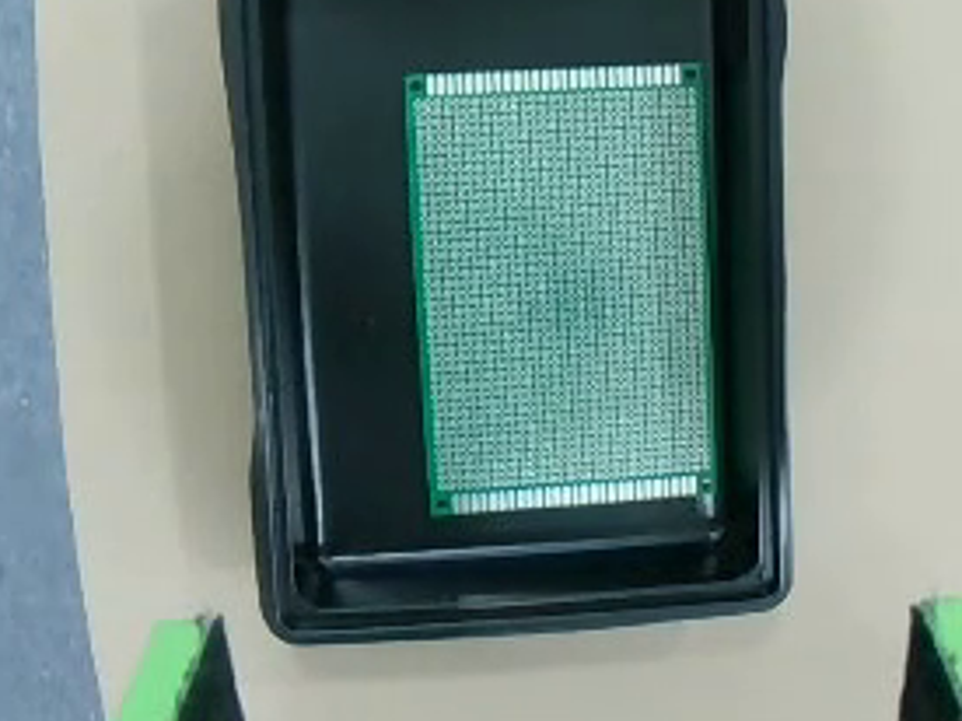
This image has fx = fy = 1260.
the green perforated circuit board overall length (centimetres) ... 11.8
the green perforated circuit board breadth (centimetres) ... 7.9
